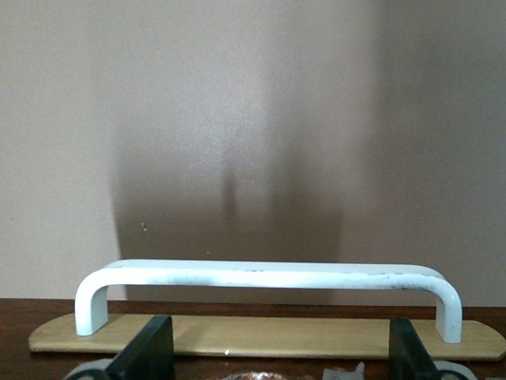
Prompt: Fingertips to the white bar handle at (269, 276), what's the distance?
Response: 2.7 cm.

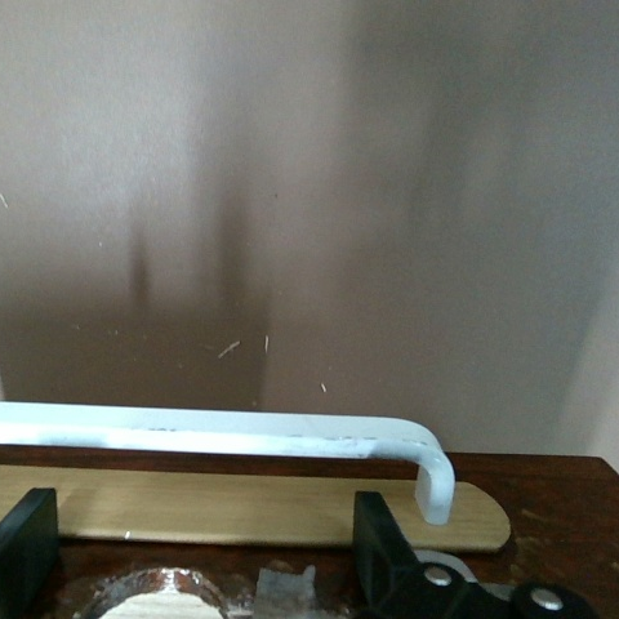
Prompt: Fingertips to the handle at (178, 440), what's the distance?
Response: 3.3 cm.

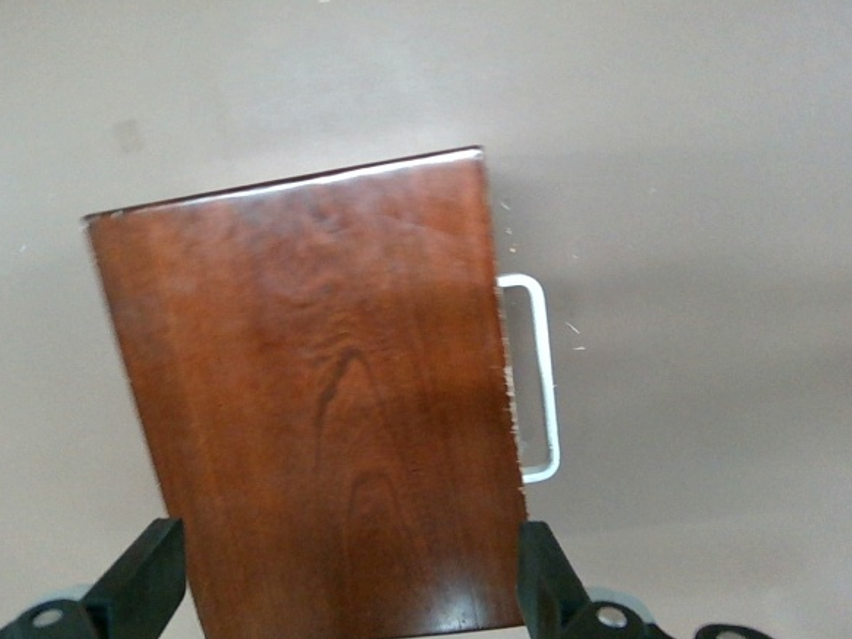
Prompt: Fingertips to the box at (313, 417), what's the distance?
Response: 22.4 cm.

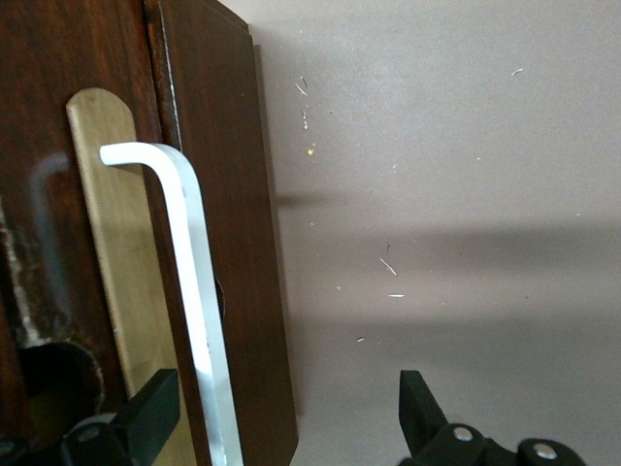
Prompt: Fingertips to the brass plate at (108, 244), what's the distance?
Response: 9.2 cm.

